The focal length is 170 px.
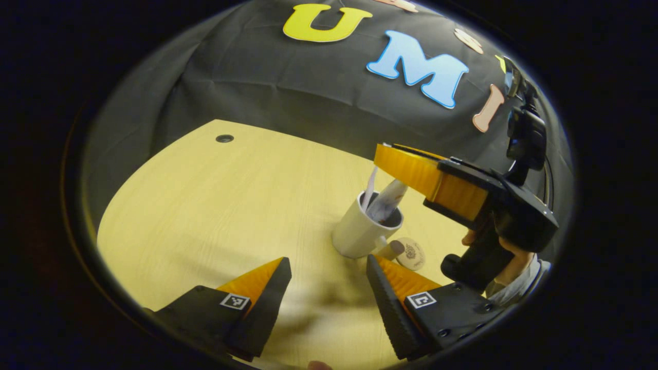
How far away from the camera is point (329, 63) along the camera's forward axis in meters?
0.477

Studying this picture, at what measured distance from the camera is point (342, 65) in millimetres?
476
